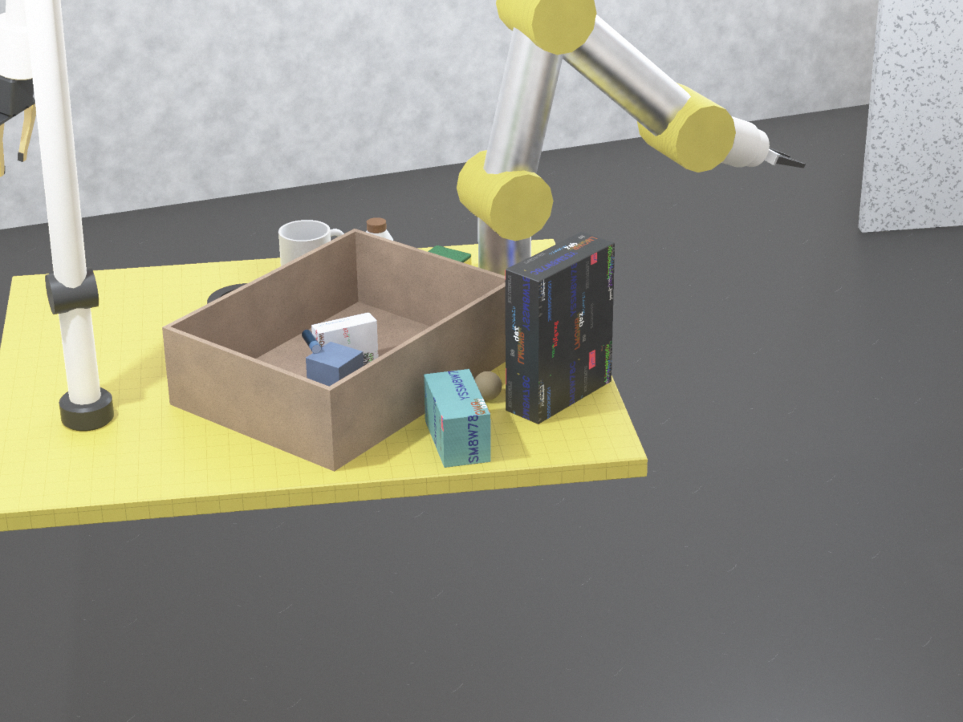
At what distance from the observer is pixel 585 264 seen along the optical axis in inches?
99.99

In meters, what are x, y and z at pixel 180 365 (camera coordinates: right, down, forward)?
(-0.407, 0.006, 2.584)

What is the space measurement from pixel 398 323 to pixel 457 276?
13.9 centimetres

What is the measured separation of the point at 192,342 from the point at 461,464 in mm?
399

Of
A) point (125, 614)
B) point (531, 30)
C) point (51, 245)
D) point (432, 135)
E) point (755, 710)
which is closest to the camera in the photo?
point (51, 245)

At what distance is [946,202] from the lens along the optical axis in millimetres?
5291

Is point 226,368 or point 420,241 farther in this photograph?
point 420,241

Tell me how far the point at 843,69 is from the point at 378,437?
3934mm

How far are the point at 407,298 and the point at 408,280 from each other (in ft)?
0.104

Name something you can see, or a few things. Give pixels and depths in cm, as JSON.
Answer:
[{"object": "battery", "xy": [311, 341], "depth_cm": 263.7}, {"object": "ball", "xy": [489, 385], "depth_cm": 261.0}]

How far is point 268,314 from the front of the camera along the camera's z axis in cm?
273.8

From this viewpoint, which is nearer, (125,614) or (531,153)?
(531,153)

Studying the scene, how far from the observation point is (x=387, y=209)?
547.9 centimetres

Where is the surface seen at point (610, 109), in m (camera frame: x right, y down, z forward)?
(0.397, -0.775, 5.878)

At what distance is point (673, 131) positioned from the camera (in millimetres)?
2803

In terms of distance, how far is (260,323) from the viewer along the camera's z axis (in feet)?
8.955

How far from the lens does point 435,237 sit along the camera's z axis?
5.308 m

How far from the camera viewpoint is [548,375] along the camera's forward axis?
8.382 ft
